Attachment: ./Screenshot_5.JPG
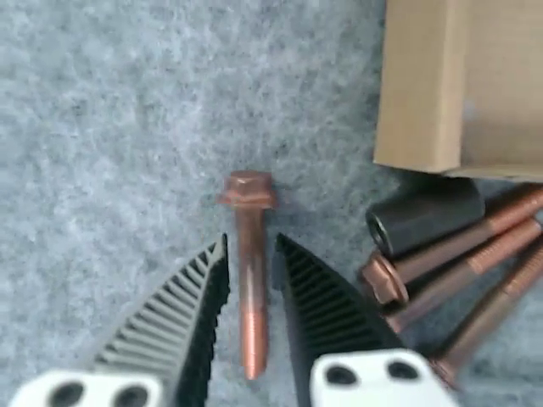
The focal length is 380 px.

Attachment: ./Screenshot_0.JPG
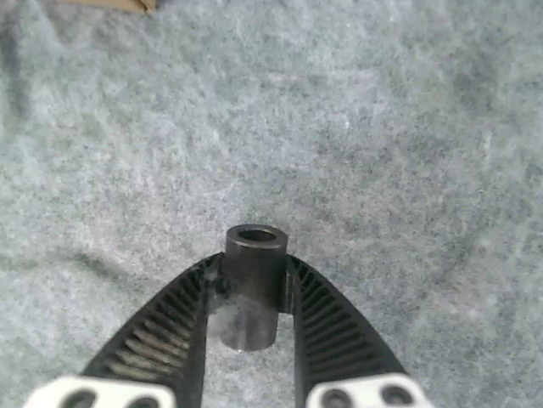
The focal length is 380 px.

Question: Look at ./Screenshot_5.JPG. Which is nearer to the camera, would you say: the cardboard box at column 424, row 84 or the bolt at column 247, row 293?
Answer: The cardboard box.

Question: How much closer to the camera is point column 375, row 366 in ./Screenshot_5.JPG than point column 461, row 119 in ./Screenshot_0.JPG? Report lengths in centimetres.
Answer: 6.1 cm.

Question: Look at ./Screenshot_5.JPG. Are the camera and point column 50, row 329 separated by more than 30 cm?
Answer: No.

